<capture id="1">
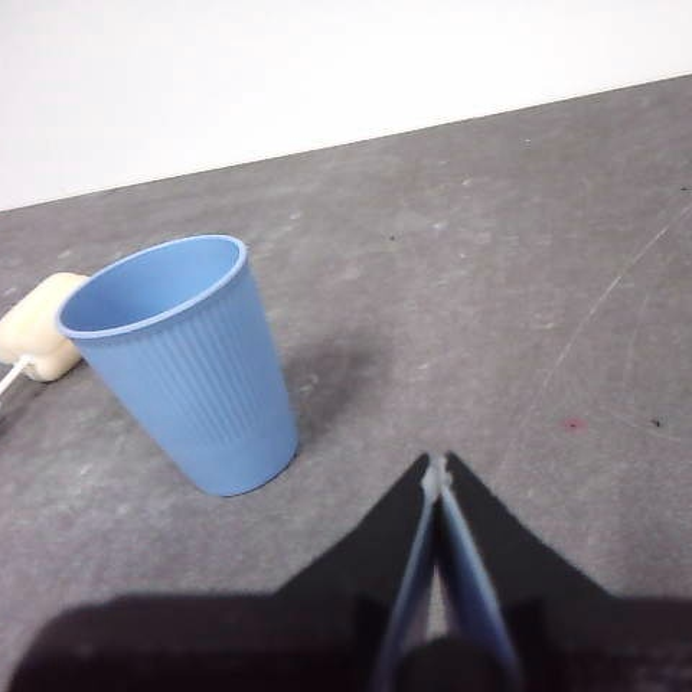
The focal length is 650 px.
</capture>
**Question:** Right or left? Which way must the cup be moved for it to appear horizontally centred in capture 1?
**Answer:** Right.

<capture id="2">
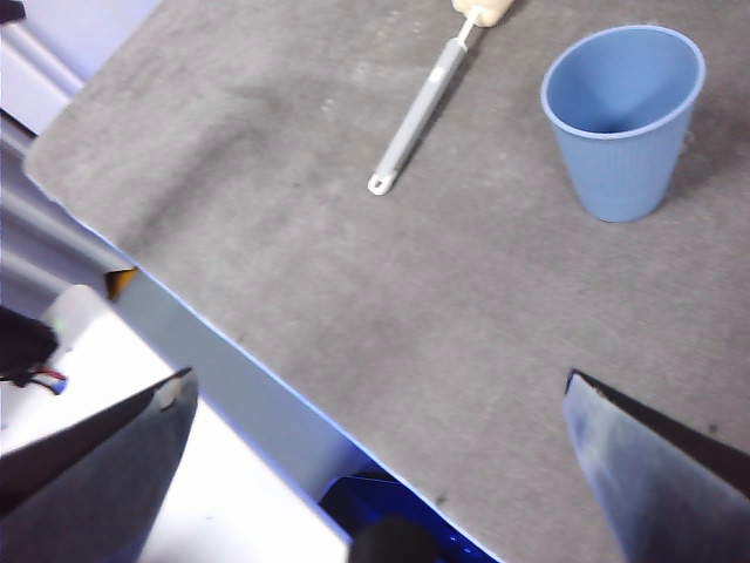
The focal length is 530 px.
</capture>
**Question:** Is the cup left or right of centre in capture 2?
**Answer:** Right.

